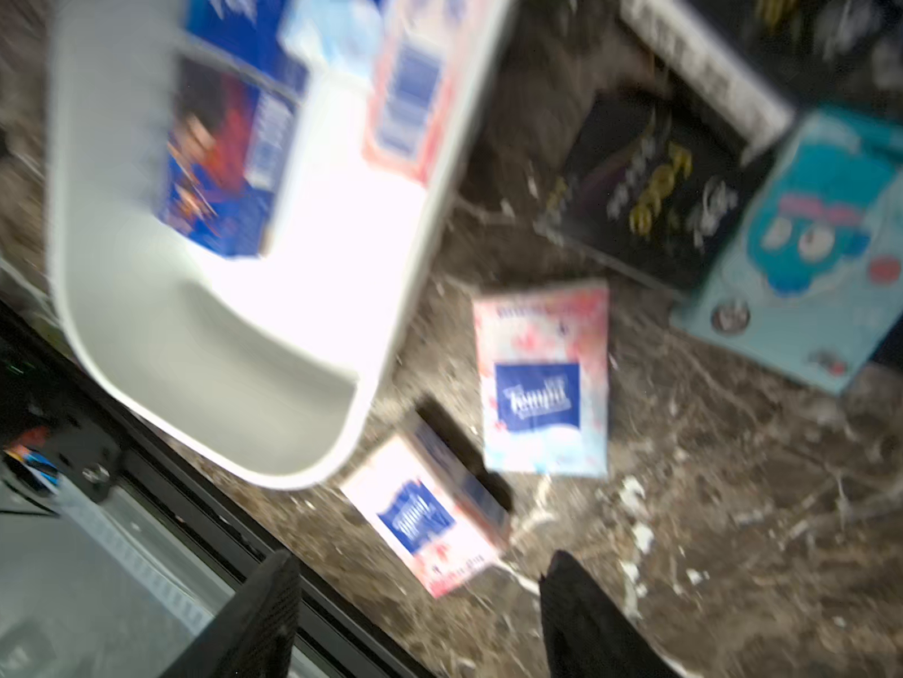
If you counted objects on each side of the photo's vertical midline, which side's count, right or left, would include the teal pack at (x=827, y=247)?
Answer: Right.
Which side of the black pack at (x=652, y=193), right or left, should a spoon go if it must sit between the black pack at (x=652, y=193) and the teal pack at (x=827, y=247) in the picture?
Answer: Right.
